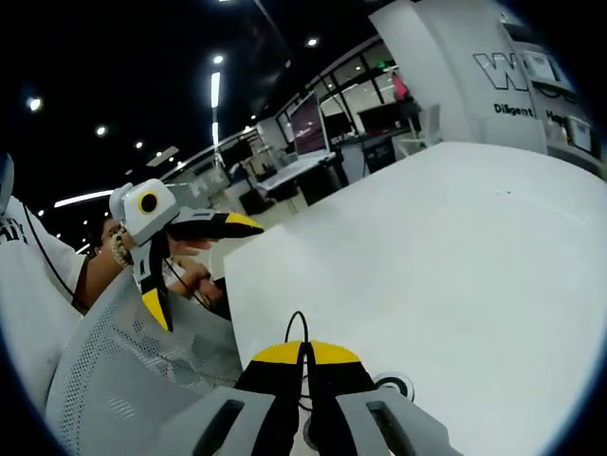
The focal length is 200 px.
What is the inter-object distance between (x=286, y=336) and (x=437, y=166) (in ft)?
2.16

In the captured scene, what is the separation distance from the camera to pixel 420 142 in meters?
1.53

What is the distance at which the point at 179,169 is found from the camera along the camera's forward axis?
438.9cm

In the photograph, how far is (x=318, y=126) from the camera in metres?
0.60

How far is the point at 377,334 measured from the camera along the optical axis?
18.9 centimetres

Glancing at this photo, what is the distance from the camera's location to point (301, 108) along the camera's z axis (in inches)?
26.67

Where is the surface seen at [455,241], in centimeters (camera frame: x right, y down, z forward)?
(22.9, 0.2, 24.6)

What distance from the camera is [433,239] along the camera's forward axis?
0.896 ft

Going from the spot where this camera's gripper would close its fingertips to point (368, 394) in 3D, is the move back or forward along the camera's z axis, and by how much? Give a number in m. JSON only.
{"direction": "back", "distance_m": 0.073}

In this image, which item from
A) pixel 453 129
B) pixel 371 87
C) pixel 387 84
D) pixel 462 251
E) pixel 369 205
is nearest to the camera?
pixel 462 251

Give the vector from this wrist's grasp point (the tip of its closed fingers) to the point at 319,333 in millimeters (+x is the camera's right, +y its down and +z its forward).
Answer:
(12, 49, 95)

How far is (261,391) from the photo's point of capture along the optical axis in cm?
5.5

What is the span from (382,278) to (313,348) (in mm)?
190

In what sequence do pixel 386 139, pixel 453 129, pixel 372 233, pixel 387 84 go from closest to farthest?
pixel 372 233, pixel 453 129, pixel 386 139, pixel 387 84

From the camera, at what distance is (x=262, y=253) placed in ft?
1.52

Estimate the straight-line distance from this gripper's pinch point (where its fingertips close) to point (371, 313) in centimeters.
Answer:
11.8

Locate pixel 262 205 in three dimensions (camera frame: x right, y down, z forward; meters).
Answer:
(-0.911, -0.726, 4.072)

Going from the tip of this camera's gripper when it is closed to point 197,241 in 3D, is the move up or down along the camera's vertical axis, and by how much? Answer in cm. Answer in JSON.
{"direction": "up", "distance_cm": 6.0}

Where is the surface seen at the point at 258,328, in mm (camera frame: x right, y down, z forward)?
(-68, 124, 261)

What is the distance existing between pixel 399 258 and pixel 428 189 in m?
0.27

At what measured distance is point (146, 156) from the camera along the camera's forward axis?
10.392 feet

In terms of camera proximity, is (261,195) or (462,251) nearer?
(462,251)

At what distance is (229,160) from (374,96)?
2955 millimetres

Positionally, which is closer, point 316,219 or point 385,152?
point 316,219

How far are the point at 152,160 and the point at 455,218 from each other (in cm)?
539.4

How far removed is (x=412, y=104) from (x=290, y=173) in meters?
2.07
